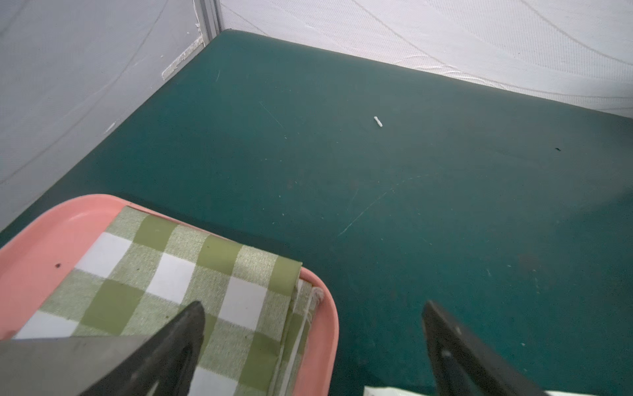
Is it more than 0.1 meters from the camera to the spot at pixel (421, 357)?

Yep

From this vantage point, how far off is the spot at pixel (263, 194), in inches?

8.0 inches

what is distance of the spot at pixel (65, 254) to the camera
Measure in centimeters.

15.6 centimeters

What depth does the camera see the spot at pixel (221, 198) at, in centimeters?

19.6 centimeters

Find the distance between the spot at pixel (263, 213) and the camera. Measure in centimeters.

19.2 centimeters

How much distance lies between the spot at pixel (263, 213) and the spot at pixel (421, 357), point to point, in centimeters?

14.9 centimeters

